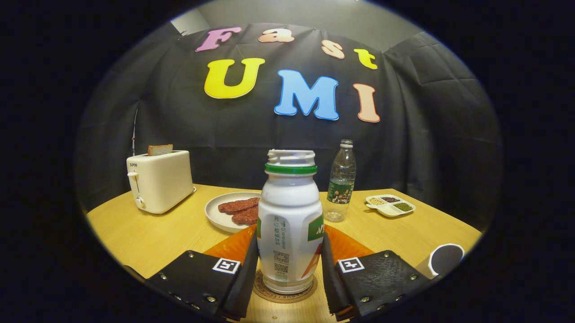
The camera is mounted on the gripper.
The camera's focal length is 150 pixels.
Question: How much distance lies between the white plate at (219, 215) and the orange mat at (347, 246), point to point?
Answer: 26.3 centimetres.

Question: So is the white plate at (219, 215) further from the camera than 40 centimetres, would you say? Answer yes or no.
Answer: No.

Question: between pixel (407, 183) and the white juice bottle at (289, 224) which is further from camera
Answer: Pixel (407, 183).

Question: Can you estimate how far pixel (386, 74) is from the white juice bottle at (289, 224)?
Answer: 124.6 centimetres.

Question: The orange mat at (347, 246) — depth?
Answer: 8.8 centimetres.

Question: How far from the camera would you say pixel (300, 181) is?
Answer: 9.3 centimetres.

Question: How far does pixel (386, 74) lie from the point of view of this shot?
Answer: 69.5 centimetres.

